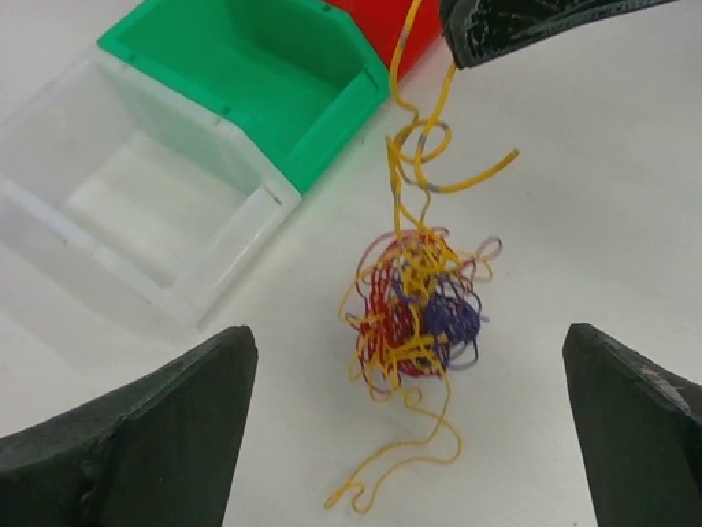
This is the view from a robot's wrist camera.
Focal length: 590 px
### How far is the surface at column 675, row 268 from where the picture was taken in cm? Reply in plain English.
39.8 centimeters, roughly.

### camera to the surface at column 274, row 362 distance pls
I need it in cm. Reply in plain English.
It's 40.6 centimeters away.

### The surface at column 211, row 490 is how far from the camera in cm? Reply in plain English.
Looks like 11.8 centimeters.

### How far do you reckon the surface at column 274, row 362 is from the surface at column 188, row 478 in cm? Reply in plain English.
approx 30.2 centimeters

